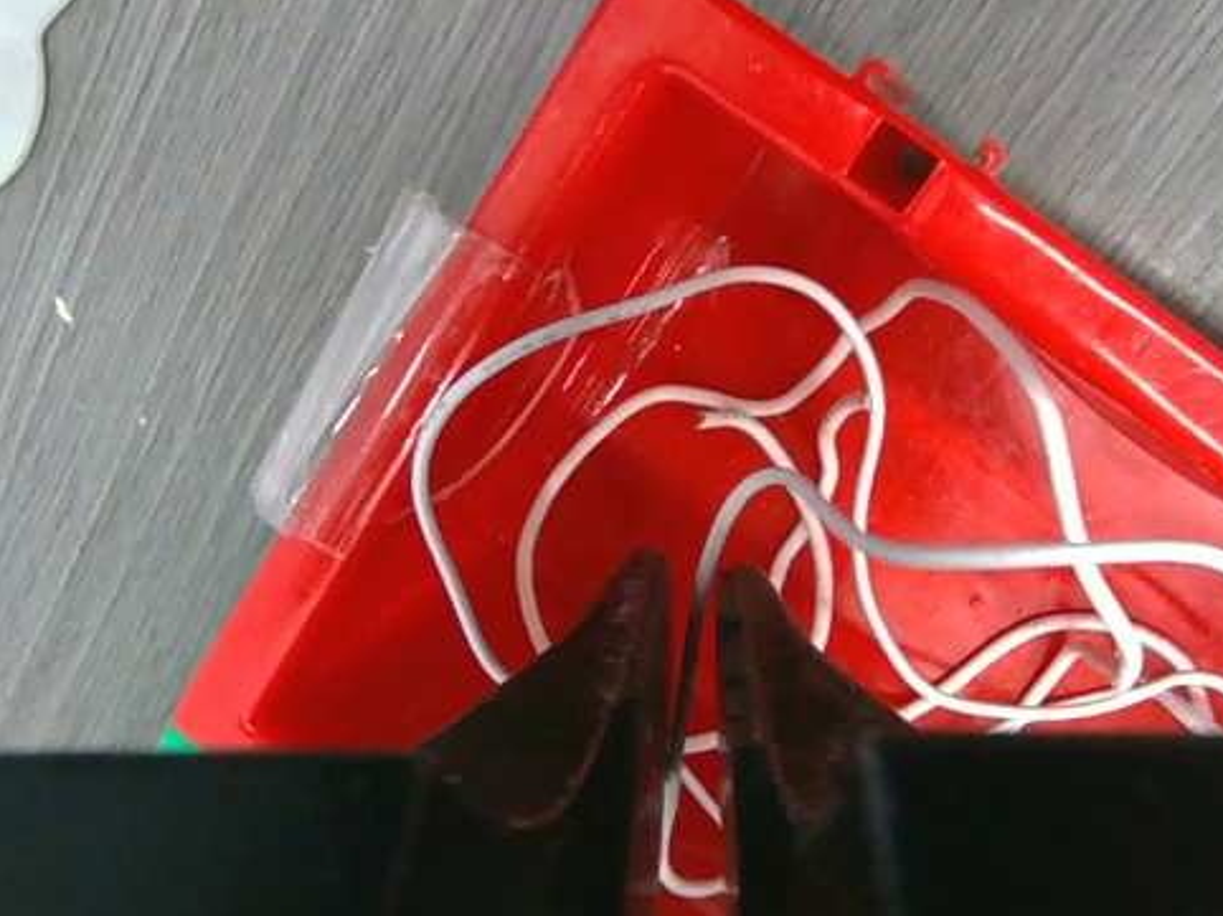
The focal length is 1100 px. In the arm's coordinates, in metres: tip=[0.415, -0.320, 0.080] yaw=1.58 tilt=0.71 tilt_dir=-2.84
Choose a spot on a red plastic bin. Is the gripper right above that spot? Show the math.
Red plastic bin: pixel (716, 115)
Where the gripper would land: (755, 494)
Offset right in the image ~ 0.008 m (measured parallel to the ground, though from here the point appears left of the landing spot)
Offset up in the image ~ 0.059 m
Image right, in the arm's axes = (cos(yaw), sin(yaw)) = (cos(1.58), sin(1.58)) = (-0.009, 1.000)
Image up, in the arm's axes = (-sin(yaw), cos(yaw)) = (-1.000, -0.009)
Move = offset right * image right + offset up * image up = 0.008 * (-0.009, 1.000) + 0.059 * (-1.000, -0.009) = (-0.059, 0.007) m
Goal = tip + move = (0.415, -0.320) + (-0.059, 0.007) = (0.356, -0.313) m
Distance to move = sqrt((-0.059)**2 + 0.007**2) = 0.059 m
Lined up (within 0.02 m)? 0.059 >= 0.02, so no
